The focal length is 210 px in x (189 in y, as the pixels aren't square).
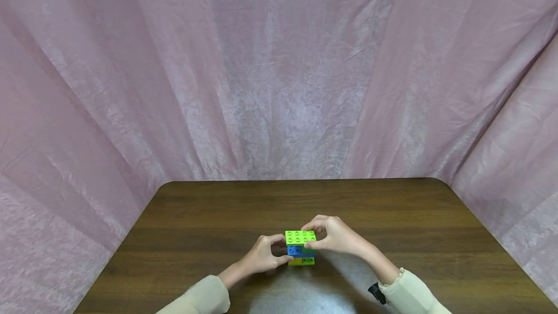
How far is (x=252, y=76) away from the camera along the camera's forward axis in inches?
19.53

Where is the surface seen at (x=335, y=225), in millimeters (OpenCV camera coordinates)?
(103, 148, 404)

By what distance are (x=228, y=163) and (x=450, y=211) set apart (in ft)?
2.312

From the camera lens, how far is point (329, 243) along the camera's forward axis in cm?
39.6

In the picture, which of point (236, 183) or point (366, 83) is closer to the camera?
point (366, 83)

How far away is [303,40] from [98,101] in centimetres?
51.9

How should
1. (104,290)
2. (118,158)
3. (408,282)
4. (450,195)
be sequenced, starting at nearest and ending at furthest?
(408,282) → (104,290) → (118,158) → (450,195)

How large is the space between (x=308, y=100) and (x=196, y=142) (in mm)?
371

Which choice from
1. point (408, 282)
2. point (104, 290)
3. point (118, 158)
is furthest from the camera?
point (118, 158)

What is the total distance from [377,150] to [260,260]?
0.487 meters

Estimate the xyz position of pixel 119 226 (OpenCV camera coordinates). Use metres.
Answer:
(-0.455, 0.219, 0.590)

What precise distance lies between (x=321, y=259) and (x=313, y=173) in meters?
0.312

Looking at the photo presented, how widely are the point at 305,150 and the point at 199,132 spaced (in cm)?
32.6

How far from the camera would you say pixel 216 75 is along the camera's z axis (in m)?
0.496

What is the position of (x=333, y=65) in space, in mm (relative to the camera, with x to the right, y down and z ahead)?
(116, -225, 473)

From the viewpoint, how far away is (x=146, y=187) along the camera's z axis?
69.7 cm

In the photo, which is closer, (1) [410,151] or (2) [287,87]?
(2) [287,87]

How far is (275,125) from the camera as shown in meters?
0.595

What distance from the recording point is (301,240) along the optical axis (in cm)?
43.8

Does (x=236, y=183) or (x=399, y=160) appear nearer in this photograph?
(x=399, y=160)

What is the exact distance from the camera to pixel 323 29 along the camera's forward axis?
1.384 feet

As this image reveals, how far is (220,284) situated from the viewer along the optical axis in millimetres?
380

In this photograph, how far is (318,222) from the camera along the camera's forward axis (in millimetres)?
432
